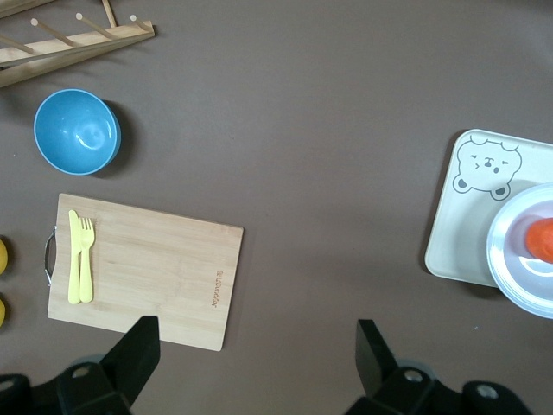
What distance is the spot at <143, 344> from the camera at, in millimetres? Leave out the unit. 135
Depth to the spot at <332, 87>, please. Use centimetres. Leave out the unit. 56.8
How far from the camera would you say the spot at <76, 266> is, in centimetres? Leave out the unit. 59.3
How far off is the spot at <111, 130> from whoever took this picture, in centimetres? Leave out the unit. 56.1
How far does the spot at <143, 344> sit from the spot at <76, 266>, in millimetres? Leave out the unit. 554
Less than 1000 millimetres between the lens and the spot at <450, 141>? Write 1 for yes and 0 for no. 1
